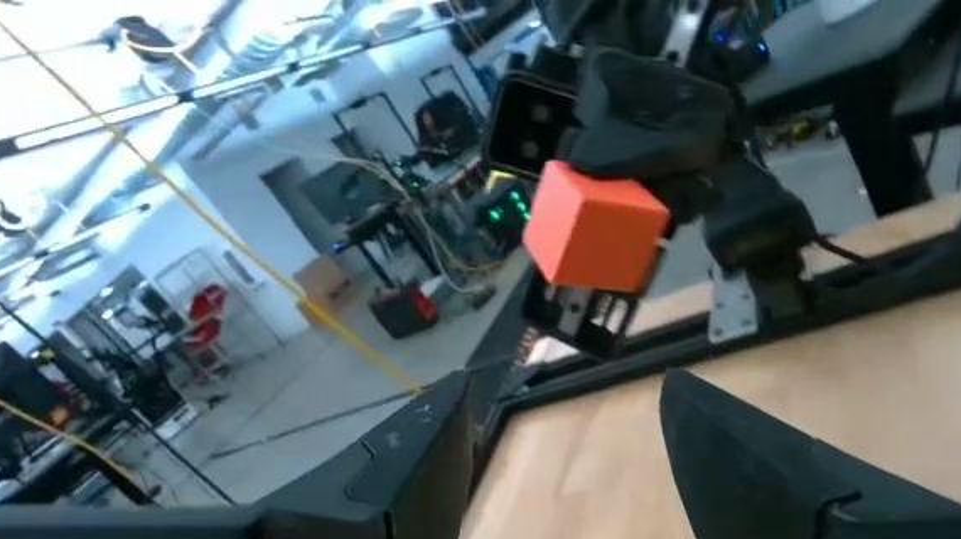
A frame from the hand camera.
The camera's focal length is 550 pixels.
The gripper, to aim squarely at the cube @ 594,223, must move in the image up.
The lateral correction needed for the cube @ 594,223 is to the right.
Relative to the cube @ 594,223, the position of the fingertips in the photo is lower.
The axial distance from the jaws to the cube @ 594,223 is 5.7cm.
